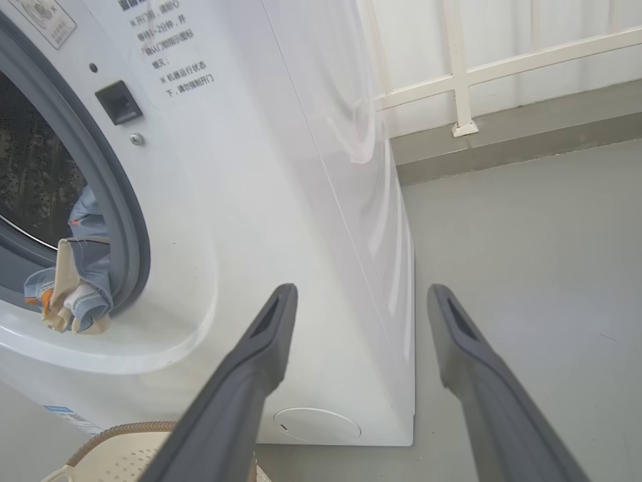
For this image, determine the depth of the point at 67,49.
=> 0.184 m
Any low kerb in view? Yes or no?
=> Yes
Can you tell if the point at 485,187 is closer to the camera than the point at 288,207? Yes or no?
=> No
